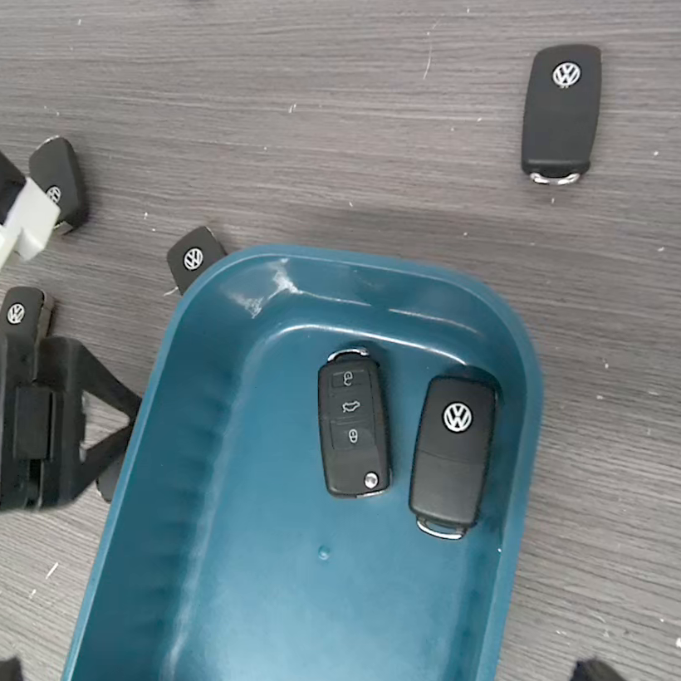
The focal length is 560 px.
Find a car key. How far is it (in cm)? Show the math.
Location: (355, 453)
Opposite edges: (319, 426), (385, 419)
Apparent span = √((385 - 319)² + (426 - 419)²) = 66 px
True span ≈ 3.3 cm
Depth = focal length × true span / apparent span = 560 × 3.3 / 66 = 28.0 cm
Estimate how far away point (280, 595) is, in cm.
28.5
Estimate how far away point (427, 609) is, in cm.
26.1
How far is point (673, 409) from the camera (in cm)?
24.9
